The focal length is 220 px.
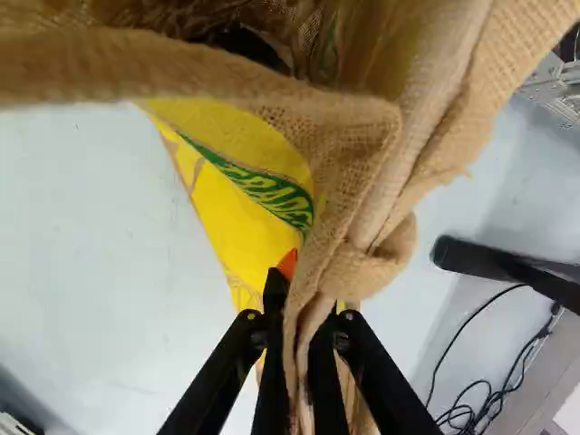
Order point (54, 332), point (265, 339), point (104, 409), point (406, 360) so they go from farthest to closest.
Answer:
point (406, 360)
point (104, 409)
point (54, 332)
point (265, 339)

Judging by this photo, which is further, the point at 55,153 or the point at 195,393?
the point at 55,153

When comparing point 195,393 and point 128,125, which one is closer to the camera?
point 195,393

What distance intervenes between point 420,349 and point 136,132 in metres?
0.737

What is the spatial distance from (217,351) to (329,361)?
54 millimetres

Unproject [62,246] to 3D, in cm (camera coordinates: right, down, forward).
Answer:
(-33.4, 2.9, 29.9)

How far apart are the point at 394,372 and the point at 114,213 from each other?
1.223 feet

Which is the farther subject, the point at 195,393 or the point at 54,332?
the point at 54,332

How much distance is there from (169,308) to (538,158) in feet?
2.566

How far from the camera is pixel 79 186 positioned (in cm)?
28.1

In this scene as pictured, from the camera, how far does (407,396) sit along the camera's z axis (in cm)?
8.5

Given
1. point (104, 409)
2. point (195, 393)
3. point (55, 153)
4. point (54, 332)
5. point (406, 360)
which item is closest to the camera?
point (195, 393)

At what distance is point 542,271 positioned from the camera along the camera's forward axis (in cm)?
42.3

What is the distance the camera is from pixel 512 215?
0.477m

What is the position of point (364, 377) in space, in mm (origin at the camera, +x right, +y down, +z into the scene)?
(31, 72, 102)

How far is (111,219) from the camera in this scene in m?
0.302

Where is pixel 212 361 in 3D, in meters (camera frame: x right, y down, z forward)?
(-0.040, 0.063, 0.100)

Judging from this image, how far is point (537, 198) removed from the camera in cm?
48.0

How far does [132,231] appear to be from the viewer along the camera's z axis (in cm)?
31.4

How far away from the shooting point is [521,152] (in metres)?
0.428

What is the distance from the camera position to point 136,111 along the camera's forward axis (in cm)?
27.2

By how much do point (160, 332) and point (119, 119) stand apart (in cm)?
33.8

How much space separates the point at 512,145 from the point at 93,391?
928mm
